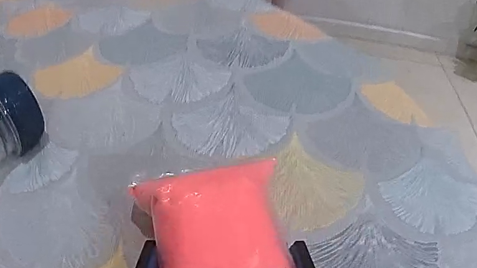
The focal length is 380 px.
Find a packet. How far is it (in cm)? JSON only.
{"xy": [223, 243], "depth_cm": 11.0}
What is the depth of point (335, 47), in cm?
23.2
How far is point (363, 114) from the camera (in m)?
0.191
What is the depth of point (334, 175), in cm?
16.5
